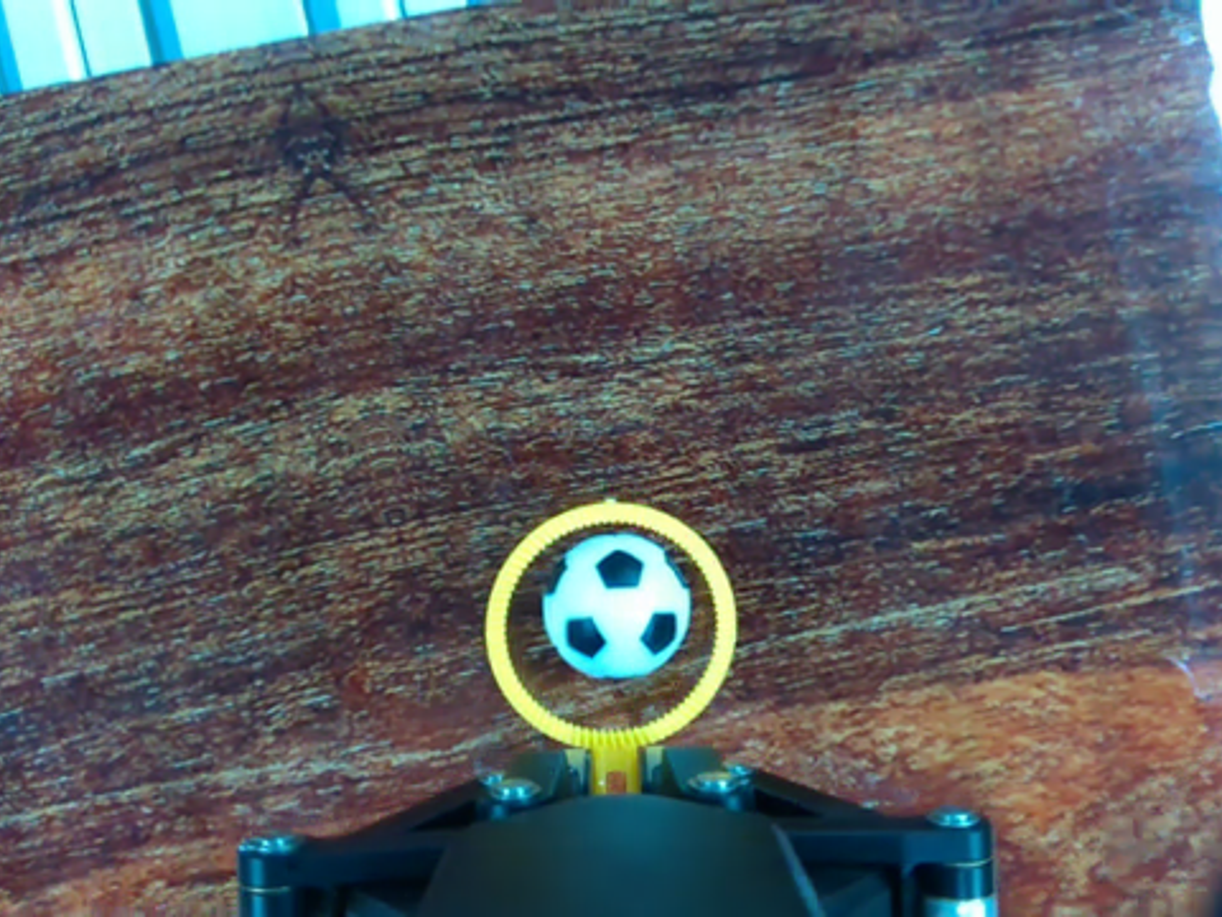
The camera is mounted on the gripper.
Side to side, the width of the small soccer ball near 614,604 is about 0.033 metres.
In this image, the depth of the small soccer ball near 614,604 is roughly 0.257 metres.
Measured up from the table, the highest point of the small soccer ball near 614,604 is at 0.033 metres.
